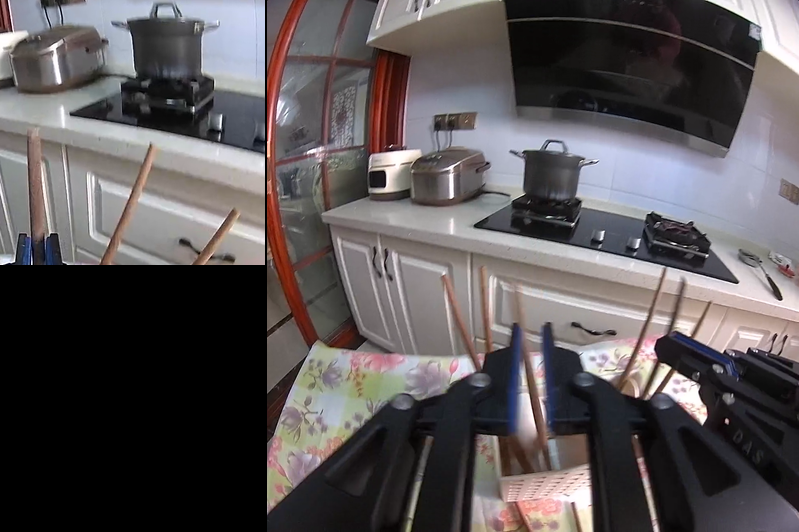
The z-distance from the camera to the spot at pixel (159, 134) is 61.2 cm.
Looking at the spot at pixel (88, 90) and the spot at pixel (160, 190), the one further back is the spot at pixel (88, 90).
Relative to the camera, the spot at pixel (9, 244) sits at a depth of 103.4 cm.
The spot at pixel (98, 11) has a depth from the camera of 118.1 cm.
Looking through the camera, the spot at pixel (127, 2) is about 110.9 cm away.
